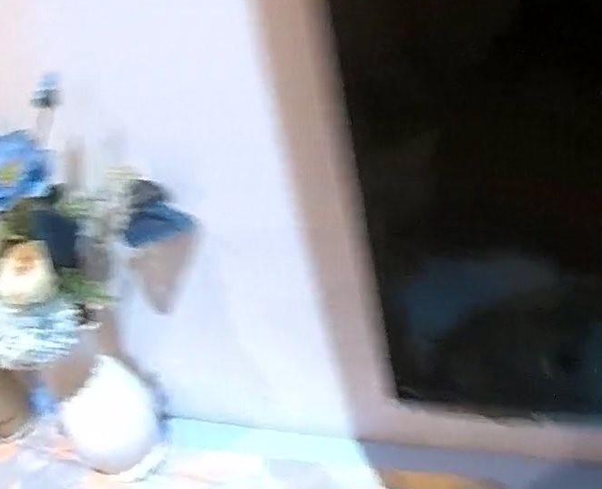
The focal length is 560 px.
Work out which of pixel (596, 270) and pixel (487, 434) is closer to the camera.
pixel (596, 270)
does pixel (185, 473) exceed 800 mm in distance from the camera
nope
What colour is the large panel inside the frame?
Mostly black
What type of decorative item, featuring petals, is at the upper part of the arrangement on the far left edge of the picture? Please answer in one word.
Flower
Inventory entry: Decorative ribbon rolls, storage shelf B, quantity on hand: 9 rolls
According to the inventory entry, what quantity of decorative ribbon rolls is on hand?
The quantity on hand is 9 rolls.
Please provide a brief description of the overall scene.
The image is blurred and shows an arrangement of flowers with a rounded white vessel on the left, set against a pale wall. On the right is a large dark panel with a light brownish frame. Bright light falls across the wall and the surface below.
